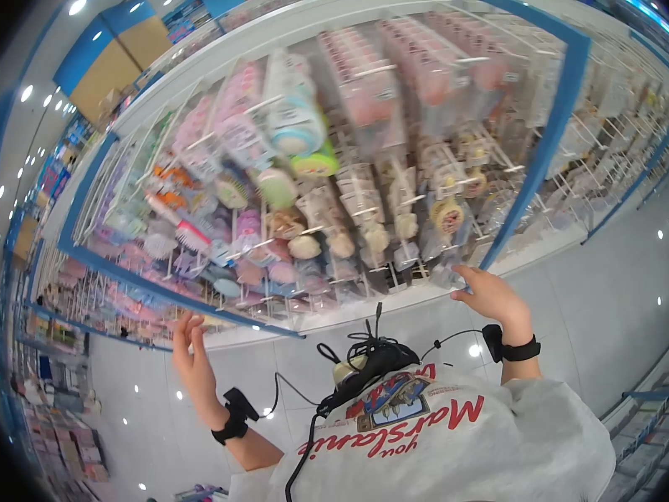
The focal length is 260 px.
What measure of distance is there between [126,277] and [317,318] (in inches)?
38.87

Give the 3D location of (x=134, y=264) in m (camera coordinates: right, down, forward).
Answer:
(-0.672, 0.052, 0.664)

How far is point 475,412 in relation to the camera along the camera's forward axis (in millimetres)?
198

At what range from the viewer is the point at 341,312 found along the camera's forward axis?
54.09 inches

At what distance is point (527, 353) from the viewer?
288 mm

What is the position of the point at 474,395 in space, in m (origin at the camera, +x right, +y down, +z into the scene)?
(0.159, 0.169, 0.230)

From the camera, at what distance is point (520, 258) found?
1100 mm

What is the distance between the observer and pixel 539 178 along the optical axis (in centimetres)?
39.9

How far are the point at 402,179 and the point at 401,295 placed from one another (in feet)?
3.075

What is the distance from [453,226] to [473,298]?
12.56 inches

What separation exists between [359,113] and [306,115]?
9.0cm

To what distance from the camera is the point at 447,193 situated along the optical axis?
0.525 metres

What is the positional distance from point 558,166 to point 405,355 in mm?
745

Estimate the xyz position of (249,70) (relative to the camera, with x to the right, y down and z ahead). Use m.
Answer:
(-0.174, -0.353, 0.393)

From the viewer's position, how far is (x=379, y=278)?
1159mm

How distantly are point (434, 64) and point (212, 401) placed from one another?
60.0 cm

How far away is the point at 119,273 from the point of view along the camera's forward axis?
0.629m

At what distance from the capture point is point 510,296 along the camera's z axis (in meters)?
0.313
